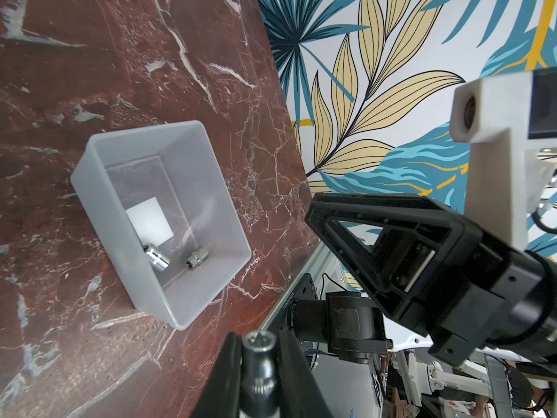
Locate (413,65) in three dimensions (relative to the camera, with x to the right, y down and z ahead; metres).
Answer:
(0.275, -0.278, 0.509)

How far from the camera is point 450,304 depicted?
5.09 inches

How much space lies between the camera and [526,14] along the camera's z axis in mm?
427

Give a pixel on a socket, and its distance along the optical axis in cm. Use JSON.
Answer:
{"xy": [257, 362], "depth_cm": 7.5}

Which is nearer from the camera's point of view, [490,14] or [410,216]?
[410,216]

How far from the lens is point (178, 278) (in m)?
0.250

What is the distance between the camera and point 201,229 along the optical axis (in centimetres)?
27.6

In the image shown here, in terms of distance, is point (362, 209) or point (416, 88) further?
point (416, 88)

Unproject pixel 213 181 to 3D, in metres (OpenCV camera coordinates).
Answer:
(-0.070, -0.027, 0.242)

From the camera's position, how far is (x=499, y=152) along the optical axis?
136mm

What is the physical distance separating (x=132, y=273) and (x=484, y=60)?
64.5 cm

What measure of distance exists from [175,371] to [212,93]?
34.7cm

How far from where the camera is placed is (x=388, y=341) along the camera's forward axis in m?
0.339

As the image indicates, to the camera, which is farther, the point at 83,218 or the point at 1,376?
the point at 83,218

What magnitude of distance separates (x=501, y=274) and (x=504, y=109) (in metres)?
0.077

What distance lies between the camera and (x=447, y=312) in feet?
0.427

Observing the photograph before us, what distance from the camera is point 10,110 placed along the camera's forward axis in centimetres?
15.7

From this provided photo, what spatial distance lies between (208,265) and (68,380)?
141 millimetres
